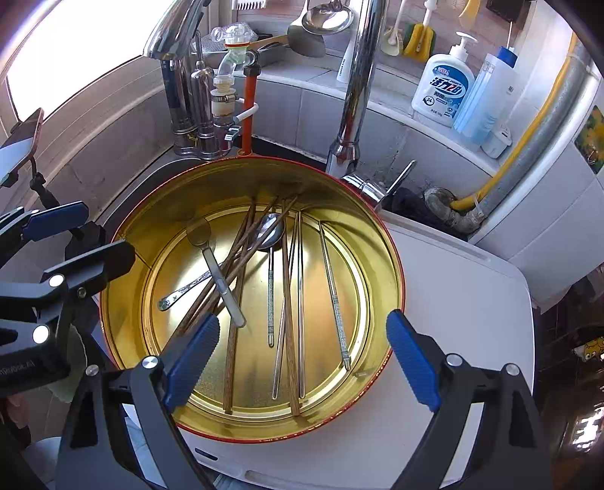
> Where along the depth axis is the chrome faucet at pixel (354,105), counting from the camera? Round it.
23 cm
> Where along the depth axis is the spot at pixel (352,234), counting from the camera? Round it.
27 cm
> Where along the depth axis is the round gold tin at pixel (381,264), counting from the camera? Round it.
22 cm
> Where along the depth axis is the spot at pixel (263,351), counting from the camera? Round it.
21 cm
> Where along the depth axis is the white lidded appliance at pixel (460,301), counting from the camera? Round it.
27 cm
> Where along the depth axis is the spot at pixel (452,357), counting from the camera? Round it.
7 cm
